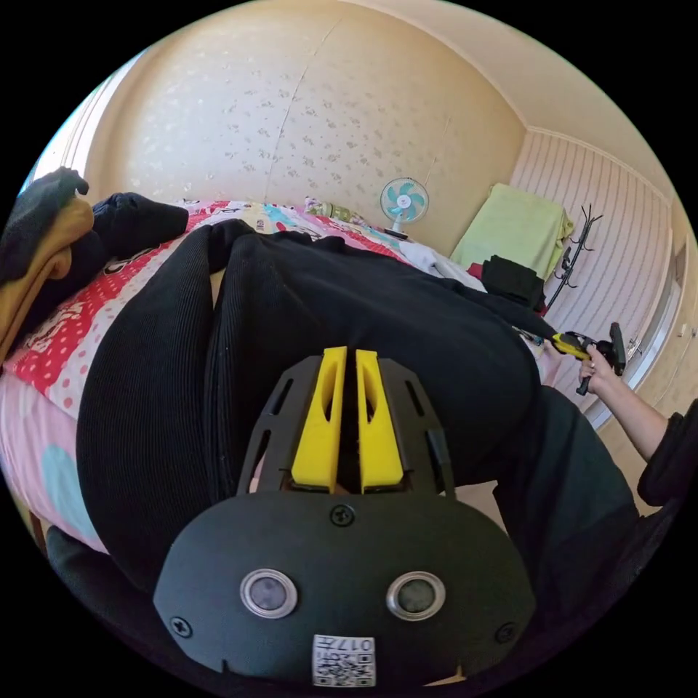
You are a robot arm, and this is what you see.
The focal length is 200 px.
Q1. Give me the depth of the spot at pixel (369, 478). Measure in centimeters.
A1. I'd estimate 6.1 cm.

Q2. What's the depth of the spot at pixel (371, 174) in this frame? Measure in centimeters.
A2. 127.0 cm.

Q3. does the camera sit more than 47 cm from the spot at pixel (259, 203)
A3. yes

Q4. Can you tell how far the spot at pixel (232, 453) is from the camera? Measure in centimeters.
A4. 7.7 cm from the camera.

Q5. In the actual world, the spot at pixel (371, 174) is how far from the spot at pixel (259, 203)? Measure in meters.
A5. 0.911 m or so.

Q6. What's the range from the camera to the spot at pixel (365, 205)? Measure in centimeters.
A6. It's about 145.8 cm away.

